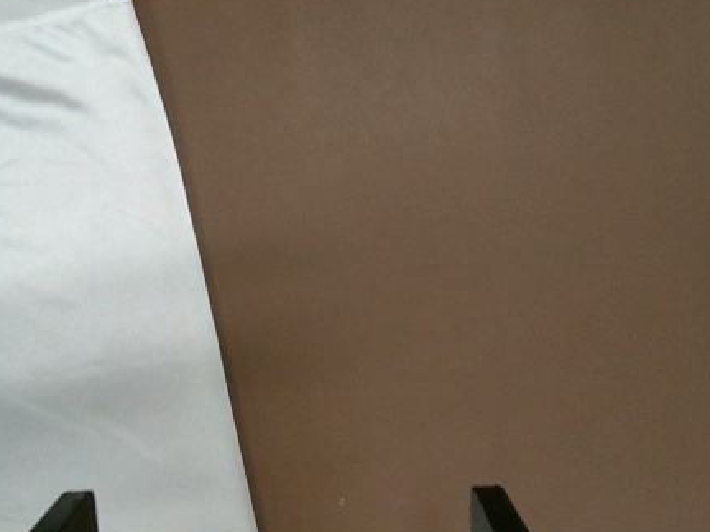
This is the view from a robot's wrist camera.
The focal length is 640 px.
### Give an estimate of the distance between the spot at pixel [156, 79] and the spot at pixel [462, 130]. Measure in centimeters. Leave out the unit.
28.9

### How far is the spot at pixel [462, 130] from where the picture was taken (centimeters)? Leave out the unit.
60.7

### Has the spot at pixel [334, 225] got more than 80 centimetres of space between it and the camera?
Nope

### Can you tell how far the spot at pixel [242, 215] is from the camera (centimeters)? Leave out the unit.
60.4

